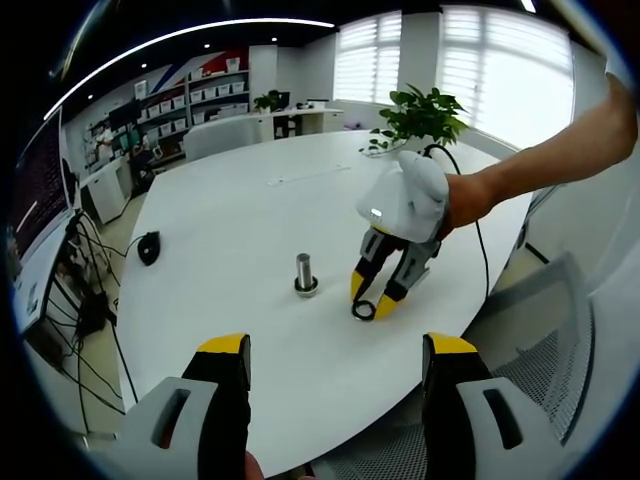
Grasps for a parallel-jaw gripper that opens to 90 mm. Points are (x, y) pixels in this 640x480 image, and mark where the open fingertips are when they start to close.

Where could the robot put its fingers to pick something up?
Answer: [[283, 277], [325, 272]]

